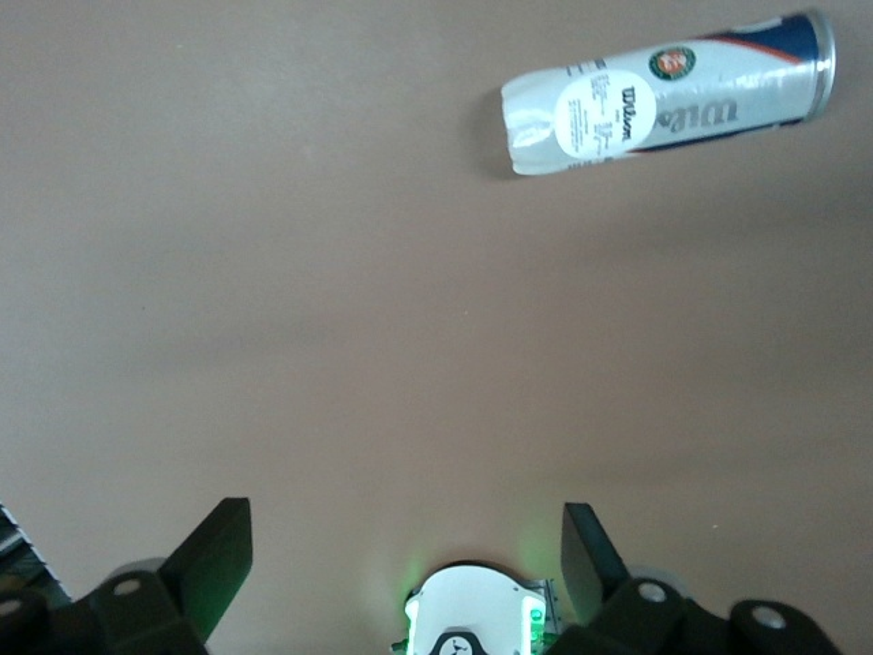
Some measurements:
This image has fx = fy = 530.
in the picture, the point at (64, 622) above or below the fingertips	below
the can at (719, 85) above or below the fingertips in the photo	above
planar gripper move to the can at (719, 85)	right: 19.8 centimeters and up: 21.2 centimeters
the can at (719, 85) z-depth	35.4 centimeters
